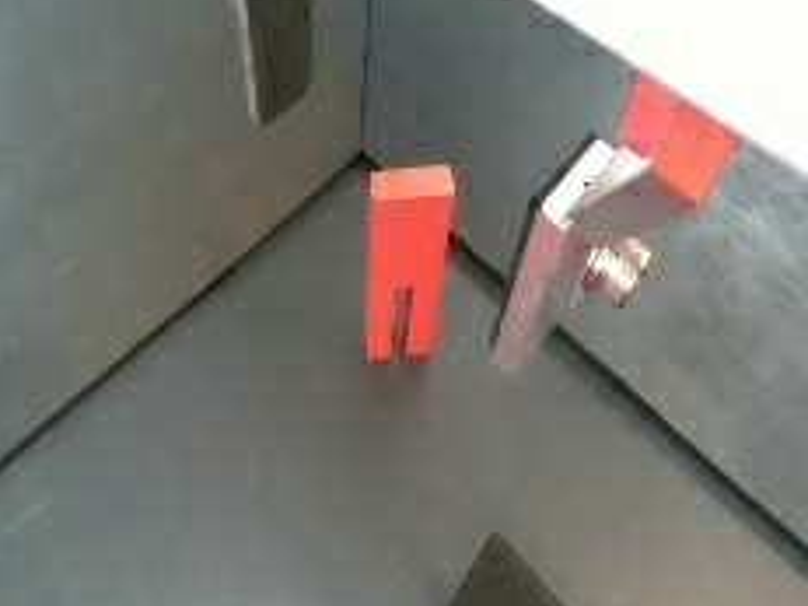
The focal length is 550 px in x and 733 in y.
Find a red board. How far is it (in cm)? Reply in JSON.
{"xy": [410, 211], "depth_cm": 26.3}
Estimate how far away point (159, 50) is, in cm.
33.0
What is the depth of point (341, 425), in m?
0.32
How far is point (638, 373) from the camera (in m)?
0.31
